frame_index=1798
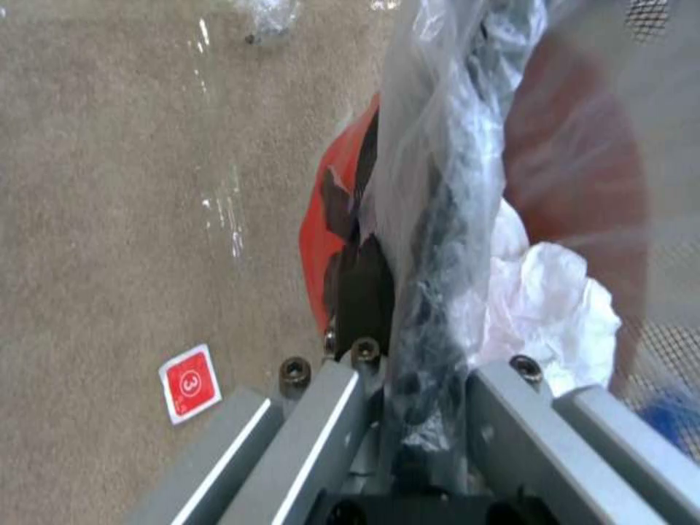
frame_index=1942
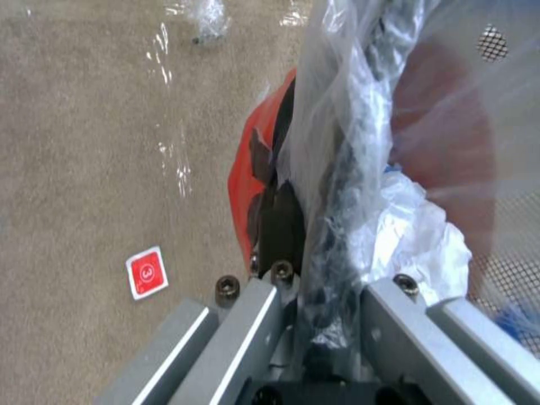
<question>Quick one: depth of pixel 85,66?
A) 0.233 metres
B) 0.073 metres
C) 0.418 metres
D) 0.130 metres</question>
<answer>C</answer>
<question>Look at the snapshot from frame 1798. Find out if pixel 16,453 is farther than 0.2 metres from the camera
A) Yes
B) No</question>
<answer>A</answer>
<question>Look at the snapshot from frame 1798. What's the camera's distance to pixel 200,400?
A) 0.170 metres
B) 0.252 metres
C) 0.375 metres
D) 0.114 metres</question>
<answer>C</answer>
